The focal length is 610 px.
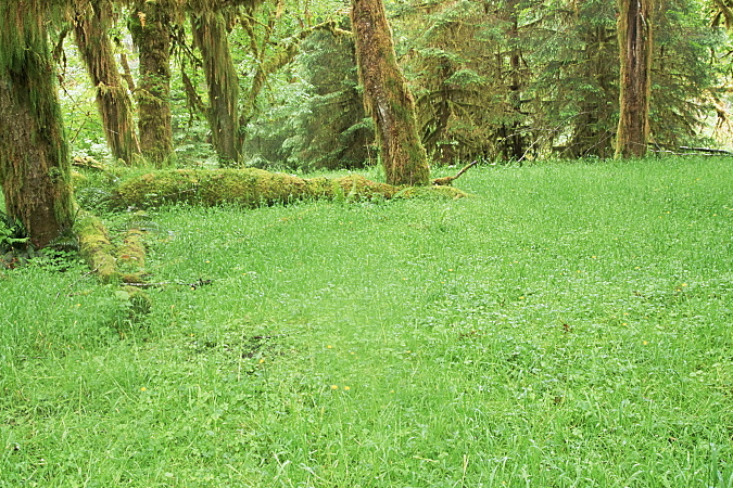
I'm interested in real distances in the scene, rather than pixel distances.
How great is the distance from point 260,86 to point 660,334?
11.9m

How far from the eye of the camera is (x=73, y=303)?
566cm

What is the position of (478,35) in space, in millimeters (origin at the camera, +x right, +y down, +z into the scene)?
(3370, -6411, 19072)

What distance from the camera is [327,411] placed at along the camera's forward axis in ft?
13.1

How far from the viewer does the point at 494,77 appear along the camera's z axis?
2108 cm

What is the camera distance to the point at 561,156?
21.0 meters

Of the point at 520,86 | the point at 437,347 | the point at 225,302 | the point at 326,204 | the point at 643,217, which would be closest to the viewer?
the point at 437,347

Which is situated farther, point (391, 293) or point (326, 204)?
point (326, 204)

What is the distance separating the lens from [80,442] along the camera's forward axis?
3554 mm

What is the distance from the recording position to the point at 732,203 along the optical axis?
10107 mm

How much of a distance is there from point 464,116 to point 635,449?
1789cm

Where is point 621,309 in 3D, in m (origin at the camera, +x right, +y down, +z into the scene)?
(2.21, 0.57, 5.62)

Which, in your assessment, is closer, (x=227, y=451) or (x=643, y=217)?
(x=227, y=451)

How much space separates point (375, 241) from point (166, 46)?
8562 millimetres

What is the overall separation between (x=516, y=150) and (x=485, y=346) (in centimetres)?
1908

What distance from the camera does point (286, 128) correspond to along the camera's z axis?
21818 millimetres

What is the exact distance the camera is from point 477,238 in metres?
8.52

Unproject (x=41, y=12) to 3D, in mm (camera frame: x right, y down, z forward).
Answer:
(-4098, -2932, 7285)

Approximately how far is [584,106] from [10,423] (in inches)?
741

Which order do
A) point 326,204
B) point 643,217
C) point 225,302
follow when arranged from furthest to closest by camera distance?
point 326,204
point 643,217
point 225,302

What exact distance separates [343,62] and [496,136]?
21.2ft

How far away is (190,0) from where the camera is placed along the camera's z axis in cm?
745

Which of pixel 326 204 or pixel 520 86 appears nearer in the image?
pixel 326 204
